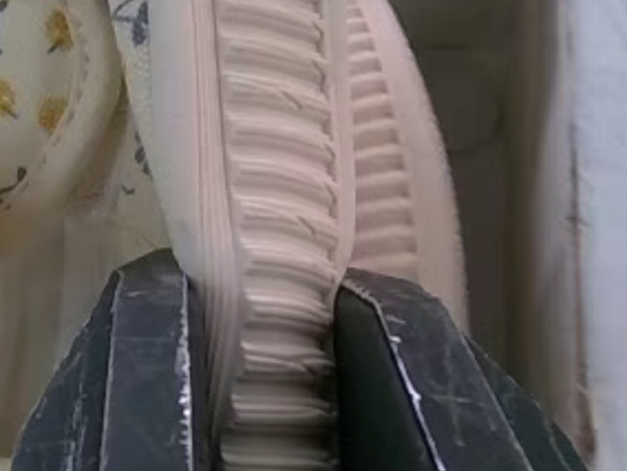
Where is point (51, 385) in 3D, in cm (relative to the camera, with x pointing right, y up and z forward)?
(-2.1, -1.2, 6.9)

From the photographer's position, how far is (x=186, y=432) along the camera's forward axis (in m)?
0.063

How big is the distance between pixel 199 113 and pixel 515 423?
0.041 metres

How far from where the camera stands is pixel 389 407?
0.232 feet

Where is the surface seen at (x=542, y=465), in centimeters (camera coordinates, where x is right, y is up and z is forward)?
(1.7, -1.7, 6.7)

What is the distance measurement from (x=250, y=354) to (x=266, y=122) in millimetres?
24

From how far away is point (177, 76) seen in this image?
0.087 meters

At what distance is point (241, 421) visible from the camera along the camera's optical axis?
0.267 ft

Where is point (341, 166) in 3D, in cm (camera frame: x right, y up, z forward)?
(0.3, 0.7, 9.3)

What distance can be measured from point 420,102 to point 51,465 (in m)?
0.079

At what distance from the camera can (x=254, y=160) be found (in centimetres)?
8.7

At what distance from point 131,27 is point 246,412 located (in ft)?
0.135

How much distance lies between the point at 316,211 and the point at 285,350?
15 millimetres

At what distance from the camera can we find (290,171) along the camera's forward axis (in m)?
0.089

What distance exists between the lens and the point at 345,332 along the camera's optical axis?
83 millimetres

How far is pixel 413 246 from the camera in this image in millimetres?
109

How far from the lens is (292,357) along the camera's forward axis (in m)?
0.084
